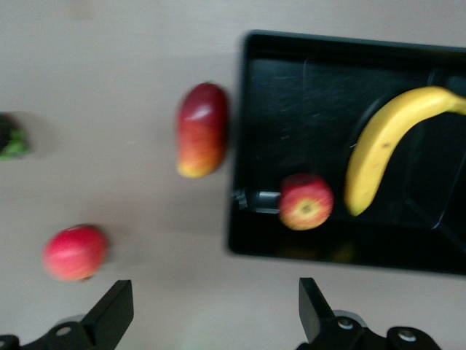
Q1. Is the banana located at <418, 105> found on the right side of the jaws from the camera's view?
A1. yes

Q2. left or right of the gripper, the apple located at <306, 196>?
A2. right

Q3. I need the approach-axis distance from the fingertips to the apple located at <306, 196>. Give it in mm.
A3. 184 mm

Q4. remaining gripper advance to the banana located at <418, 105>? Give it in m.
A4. 0.175 m

